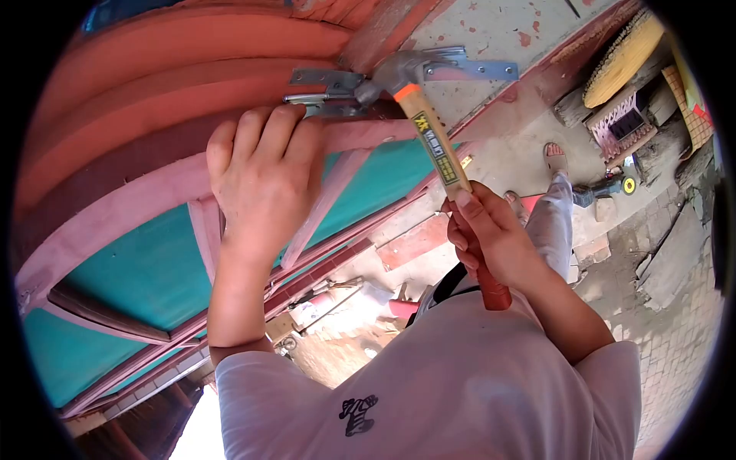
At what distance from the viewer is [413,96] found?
18.8 cm

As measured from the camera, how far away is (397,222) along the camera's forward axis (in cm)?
169.4

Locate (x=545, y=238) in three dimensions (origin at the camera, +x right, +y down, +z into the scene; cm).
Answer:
(44.0, 0.1, 47.2)

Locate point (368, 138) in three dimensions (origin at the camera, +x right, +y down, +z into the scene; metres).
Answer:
(-0.003, -0.122, 0.271)

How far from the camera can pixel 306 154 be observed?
0.148m

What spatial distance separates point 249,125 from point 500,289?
0.264m

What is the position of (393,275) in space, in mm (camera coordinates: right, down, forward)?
(191, 313, 1939)

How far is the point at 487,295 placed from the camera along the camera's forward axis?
0.227m

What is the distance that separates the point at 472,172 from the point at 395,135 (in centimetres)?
104.8

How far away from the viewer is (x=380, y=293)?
209.9 cm

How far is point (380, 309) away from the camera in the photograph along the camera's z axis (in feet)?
6.894

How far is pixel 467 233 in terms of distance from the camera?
0.218m

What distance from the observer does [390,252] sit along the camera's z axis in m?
1.852

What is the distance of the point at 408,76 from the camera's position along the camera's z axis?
0.185 metres

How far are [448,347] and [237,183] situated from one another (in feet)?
0.765
